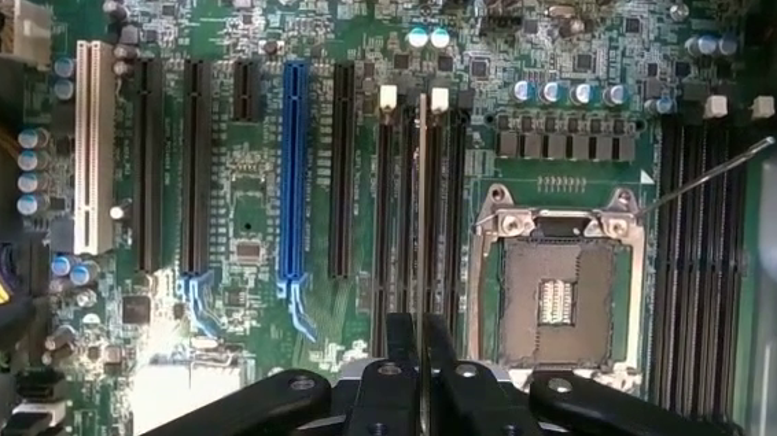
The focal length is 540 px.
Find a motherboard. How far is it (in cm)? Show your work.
Location: (276, 158)
Endpoints: (21, 212), (659, 174)
Apparent size = √((659 − 21)² + (212 − 174)²) = 639 px
Physical size ≈ 27.1 cm
Depth = focal length × physical size ÷ apparent size = 540 × 27.1 ÷ 639 = 22.9 cm
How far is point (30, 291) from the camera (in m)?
0.217
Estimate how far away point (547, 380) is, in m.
0.103
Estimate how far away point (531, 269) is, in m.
0.234
